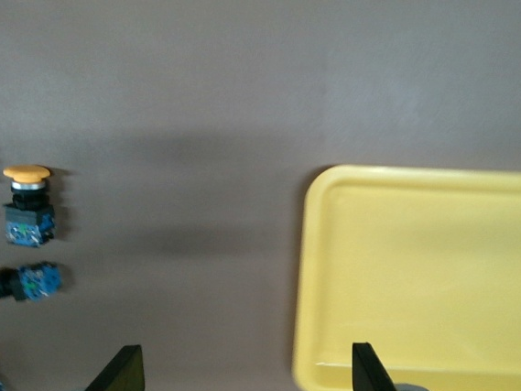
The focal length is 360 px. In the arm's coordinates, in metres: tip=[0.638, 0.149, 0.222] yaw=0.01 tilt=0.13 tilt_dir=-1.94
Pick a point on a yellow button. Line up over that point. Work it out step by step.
Yellow button: at (24, 174)
Going straight down, the gripper lands at: (269, 227)
Offset right in the image: about -0.239 m
Offset up in the image: about 0.061 m
Image right, in the arm's axes = (cos(yaw), sin(yaw)) = (cos(0.01), sin(0.01)) = (1.000, 0.010)
Image up, in the arm's axes = (-sin(yaw), cos(yaw)) = (-0.010, 1.000)
Move = offset right * image right + offset up * image up = -0.239 * (1.000, 0.010) + 0.061 * (-0.010, 1.000) = (-0.240, 0.059) m
Target = tip + move = (0.638, 0.149) + (-0.240, 0.059) = (0.398, 0.208) m
Distance to move = sqrt((-0.240)^2 + 0.059^2) = 0.247 m
Already lined up (within 0.02 m)? 0.247 >= 0.02, so no
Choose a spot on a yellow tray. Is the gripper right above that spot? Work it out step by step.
Yellow tray: at (432, 266)
Going straight down, the gripper lands at: (269, 227)
Offset right in the image: about 0.179 m
Offset up in the image: about -0.044 m
Image right, in the arm's axes = (cos(yaw), sin(yaw)) = (cos(0.01), sin(0.01)) = (1.000, 0.010)
Image up, in the arm's axes = (-sin(yaw), cos(yaw)) = (-0.010, 1.000)
Move = offset right * image right + offset up * image up = 0.179 * (1.000, 0.010) + (-0.044) * (-0.010, 1.000) = (0.179, -0.042) m
Target = tip + move = (0.638, 0.149) + (0.179, -0.042) = (0.817, 0.107) m
Distance to move = sqrt(0.179^2 + (-0.042)^2) = 0.184 m
Lined up (within 0.02 m)? 0.184 >= 0.02, so no
